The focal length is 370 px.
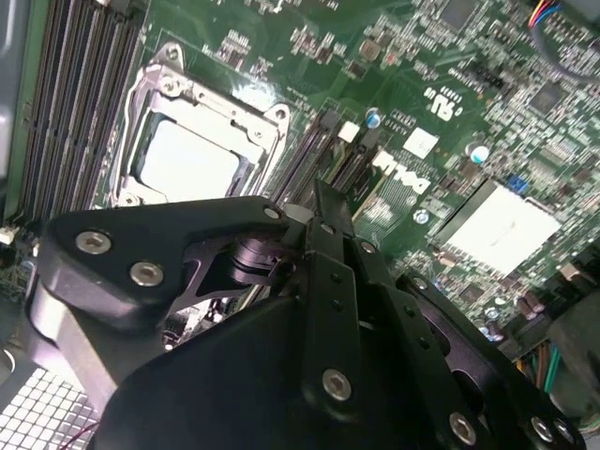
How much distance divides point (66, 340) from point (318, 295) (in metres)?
0.052

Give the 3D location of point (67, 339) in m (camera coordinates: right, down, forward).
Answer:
(-0.044, 0.022, 0.070)

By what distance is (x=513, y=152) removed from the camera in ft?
0.598

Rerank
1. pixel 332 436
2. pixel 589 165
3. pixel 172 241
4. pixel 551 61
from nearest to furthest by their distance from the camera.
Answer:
1. pixel 332 436
2. pixel 172 241
3. pixel 551 61
4. pixel 589 165

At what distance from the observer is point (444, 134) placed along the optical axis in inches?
7.08

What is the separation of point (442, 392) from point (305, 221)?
3.02 inches

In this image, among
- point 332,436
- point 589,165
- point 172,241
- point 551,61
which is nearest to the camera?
point 332,436

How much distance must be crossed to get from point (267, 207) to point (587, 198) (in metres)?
0.175

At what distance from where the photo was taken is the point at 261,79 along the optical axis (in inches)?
6.75

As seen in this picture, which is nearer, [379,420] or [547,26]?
[379,420]

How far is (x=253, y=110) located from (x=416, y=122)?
78 millimetres

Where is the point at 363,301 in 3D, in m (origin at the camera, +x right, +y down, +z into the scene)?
(0.019, 0.023, 0.110)

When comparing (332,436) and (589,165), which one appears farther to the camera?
(589,165)

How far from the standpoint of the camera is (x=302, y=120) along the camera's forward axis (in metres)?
0.180

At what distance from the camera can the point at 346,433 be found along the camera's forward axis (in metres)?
0.061

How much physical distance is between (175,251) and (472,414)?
0.069 m

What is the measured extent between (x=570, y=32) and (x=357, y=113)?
93mm

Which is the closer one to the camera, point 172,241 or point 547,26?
point 172,241

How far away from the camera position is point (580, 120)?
0.172 m

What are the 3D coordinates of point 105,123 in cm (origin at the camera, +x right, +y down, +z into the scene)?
(-9.7, -5.0, 18.6)

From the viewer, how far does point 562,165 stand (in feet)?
0.603

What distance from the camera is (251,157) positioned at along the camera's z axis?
0.610 feet

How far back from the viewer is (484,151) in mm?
174
